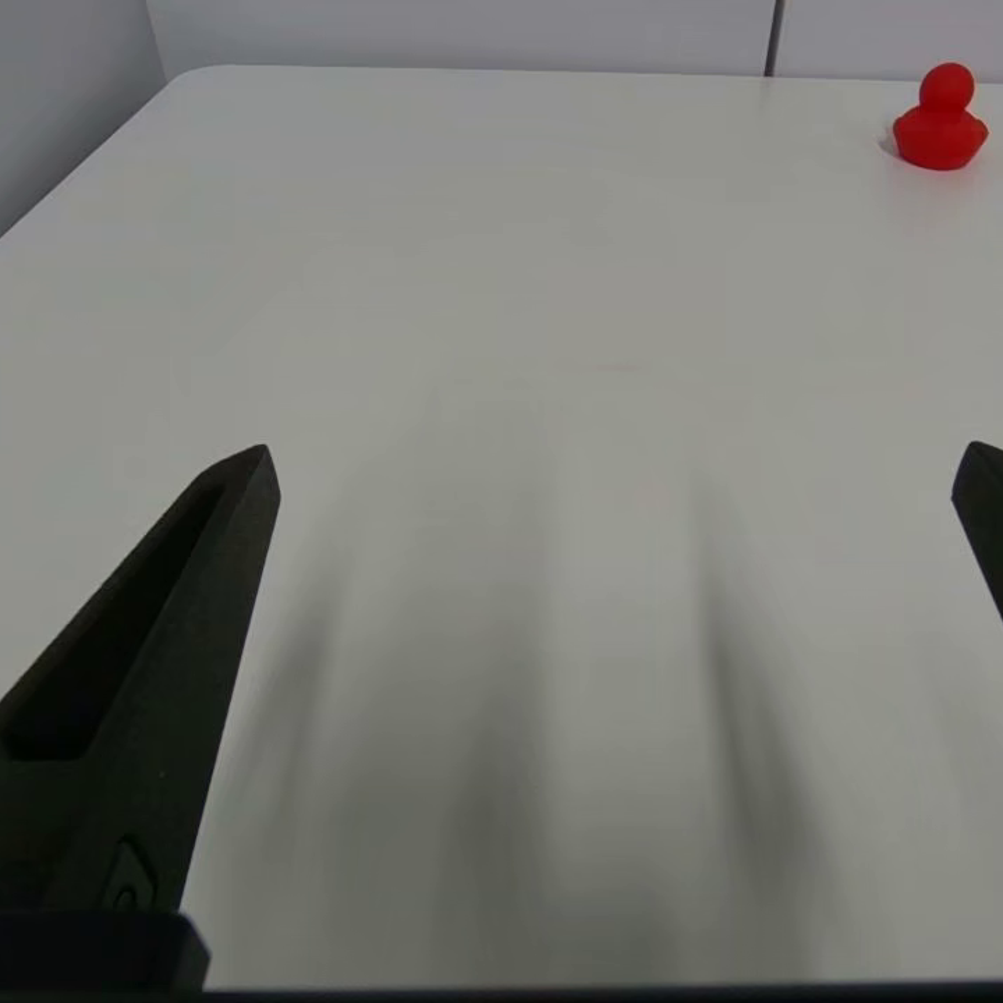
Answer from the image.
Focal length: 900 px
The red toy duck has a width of 3.8 cm.
